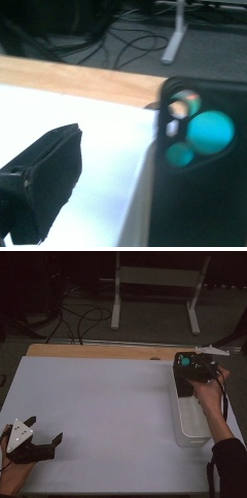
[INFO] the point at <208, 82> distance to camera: 12.0cm
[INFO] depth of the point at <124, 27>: 174.9cm
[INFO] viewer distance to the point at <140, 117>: 31.6cm
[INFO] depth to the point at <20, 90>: 38.7cm
